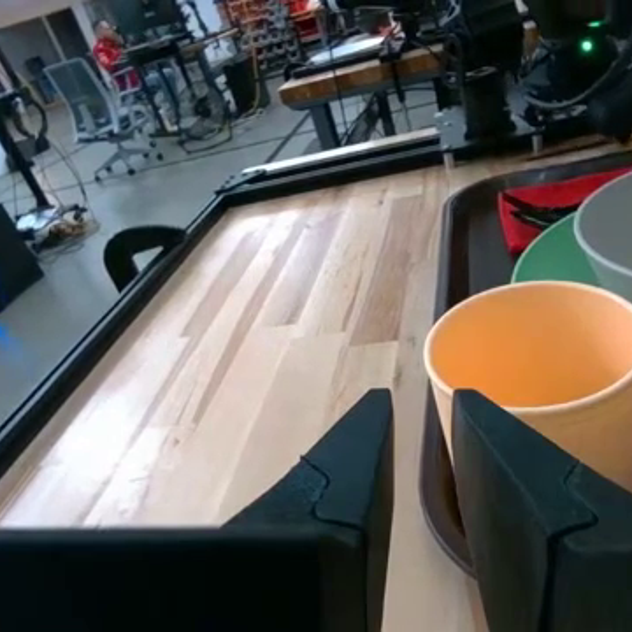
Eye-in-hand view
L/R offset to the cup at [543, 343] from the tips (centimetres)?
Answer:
It comes to 6.3 cm right.
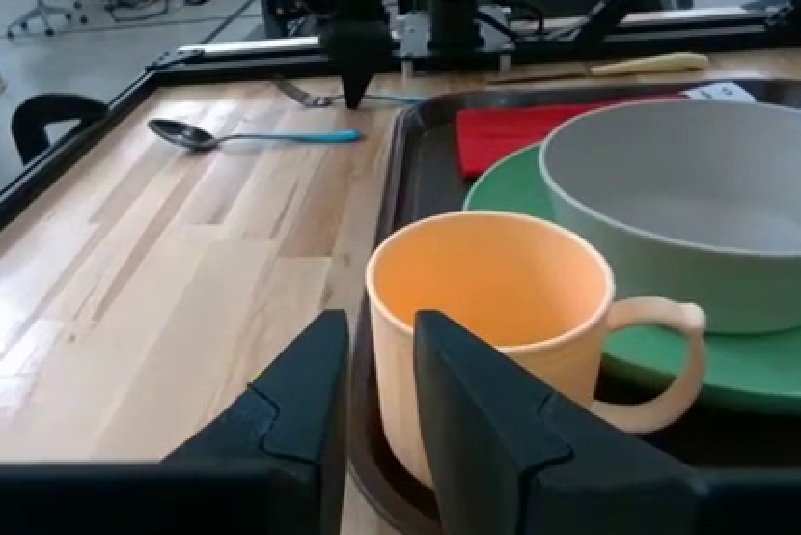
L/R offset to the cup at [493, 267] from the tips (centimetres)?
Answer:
It comes to 5.5 cm right.
